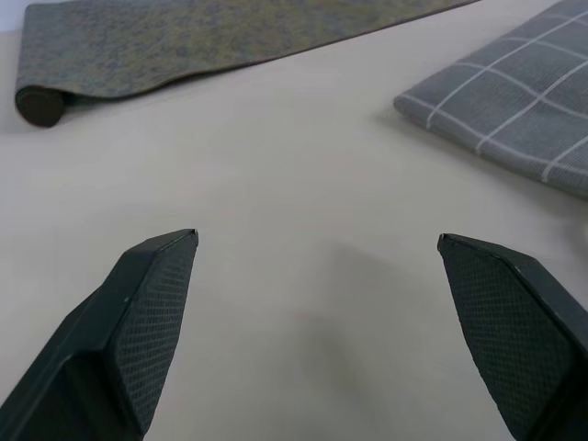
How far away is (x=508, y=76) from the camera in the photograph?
0.21m

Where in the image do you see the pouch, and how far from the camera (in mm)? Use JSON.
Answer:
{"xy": [514, 100], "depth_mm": 204}

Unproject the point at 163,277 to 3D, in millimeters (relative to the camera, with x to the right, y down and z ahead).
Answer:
(-27, 12, 76)

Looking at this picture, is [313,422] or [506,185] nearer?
[313,422]

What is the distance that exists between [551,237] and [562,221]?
11mm

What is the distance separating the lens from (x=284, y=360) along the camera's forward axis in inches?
4.21

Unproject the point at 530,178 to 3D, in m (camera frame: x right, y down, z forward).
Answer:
(0.113, -0.020, 0.169)

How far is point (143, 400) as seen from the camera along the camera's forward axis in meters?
0.07

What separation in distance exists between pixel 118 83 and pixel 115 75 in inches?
0.82

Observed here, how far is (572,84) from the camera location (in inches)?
7.59

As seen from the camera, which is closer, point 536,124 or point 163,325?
point 163,325

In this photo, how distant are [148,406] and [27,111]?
277 millimetres

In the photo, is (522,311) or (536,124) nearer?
(522,311)

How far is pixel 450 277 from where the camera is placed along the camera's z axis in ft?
0.32

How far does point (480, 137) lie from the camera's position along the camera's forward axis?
0.19 metres

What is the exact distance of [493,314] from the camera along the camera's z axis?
76 mm

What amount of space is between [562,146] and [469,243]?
13.1 cm

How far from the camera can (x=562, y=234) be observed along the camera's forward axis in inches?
5.45
